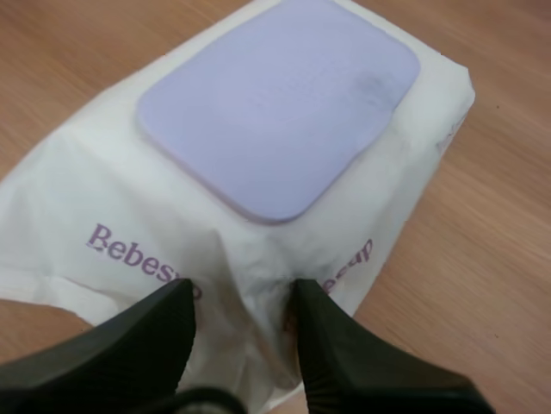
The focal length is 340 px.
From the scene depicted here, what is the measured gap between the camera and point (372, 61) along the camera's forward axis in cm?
14.2

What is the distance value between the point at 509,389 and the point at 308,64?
18.6cm

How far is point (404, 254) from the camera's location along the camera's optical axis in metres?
0.193

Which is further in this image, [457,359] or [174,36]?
[174,36]

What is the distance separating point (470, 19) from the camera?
0.332m

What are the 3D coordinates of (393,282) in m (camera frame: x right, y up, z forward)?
(0.062, -0.042, 0.184)

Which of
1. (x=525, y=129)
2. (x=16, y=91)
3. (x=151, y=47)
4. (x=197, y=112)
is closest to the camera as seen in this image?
(x=197, y=112)

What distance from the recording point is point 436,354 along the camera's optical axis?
6.70 inches

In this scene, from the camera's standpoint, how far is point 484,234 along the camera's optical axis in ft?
0.690

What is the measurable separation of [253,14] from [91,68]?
0.413 ft

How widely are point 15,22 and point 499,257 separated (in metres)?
0.342

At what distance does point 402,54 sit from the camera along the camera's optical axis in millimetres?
149

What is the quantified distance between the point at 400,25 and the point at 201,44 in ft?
0.787

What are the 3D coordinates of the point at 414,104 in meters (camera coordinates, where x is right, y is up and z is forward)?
(0.057, 0.044, 0.144)

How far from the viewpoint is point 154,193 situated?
0.098 meters

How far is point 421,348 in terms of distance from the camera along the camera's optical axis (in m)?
0.170

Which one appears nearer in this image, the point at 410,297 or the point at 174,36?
the point at 410,297

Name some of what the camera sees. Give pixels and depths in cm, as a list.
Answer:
- lid [279,98]: 12.2 cm
